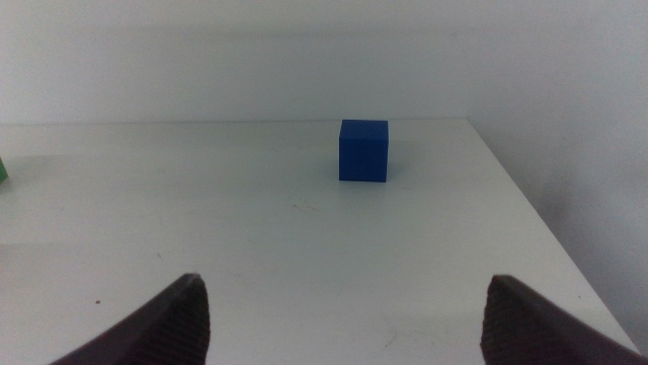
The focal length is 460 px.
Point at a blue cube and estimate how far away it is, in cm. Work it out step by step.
Pixel: (362, 133)
Opposite edges: (362, 181), (364, 121)
Size in pixels = √((364 − 362)² + (181 − 121)²) = 60 px
Real size ≈ 6.6 cm
Distance from the camera = focal length × real size ÷ size in pixels = 460 × 6.6 ÷ 60 = 50.6 cm
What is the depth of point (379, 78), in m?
0.623
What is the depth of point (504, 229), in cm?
40.9
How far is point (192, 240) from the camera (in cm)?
40.4
